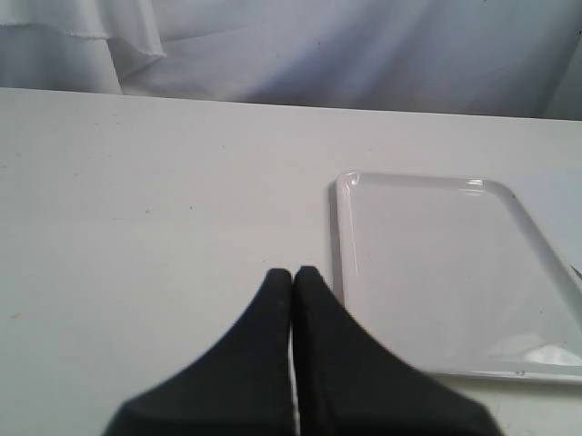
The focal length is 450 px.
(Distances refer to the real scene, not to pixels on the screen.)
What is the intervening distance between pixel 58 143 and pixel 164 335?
0.346 meters

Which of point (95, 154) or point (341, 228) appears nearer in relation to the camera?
point (341, 228)

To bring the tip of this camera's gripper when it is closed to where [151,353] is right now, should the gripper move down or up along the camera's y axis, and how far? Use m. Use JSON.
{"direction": "down", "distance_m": 0.075}

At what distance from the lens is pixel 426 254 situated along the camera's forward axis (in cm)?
40.7

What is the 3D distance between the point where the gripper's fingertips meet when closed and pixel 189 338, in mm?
225

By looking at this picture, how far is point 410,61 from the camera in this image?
0.821m

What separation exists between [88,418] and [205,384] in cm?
25.7

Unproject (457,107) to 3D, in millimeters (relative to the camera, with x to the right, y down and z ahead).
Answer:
(326, -174, 870)

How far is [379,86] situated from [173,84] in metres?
0.394

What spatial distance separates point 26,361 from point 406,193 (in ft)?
1.233

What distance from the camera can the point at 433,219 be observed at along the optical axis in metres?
0.455

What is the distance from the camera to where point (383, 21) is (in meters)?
0.784

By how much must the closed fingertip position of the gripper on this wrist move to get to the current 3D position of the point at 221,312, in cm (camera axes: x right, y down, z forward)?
(-5.3, 5.6, 22.2)

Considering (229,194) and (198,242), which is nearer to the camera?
(198,242)

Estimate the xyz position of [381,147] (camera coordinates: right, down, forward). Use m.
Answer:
(0.121, -0.066, 0.589)

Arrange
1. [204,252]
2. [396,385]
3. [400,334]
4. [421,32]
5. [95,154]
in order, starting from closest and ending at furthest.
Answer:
[396,385] → [400,334] → [204,252] → [95,154] → [421,32]

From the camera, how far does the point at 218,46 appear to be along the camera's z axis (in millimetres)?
815

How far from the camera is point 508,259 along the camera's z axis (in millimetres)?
407

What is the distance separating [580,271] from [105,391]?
0.394 metres

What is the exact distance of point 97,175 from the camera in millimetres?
499

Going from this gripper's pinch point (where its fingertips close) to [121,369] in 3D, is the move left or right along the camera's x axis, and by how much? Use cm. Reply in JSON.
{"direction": "left", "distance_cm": 11.3}

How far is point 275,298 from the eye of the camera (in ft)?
0.318

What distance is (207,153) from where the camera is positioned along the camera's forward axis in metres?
0.553

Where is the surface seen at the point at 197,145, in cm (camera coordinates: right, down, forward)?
(-11.7, -6.6, 57.1)

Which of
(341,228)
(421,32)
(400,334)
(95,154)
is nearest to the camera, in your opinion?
(400,334)

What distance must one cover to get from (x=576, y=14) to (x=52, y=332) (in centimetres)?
87.6

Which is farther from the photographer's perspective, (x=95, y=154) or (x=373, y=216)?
(x=95, y=154)
